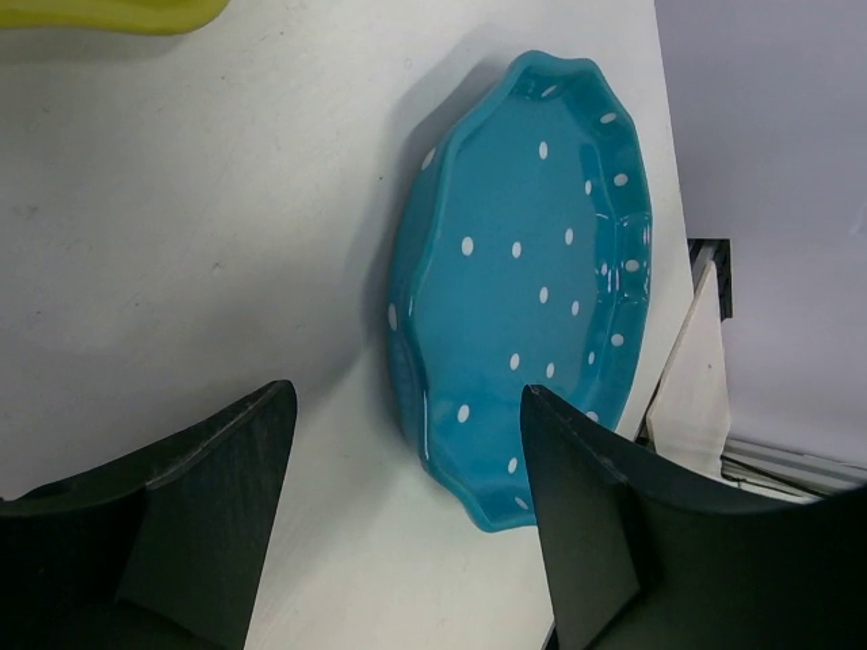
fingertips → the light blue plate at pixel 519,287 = 91 mm
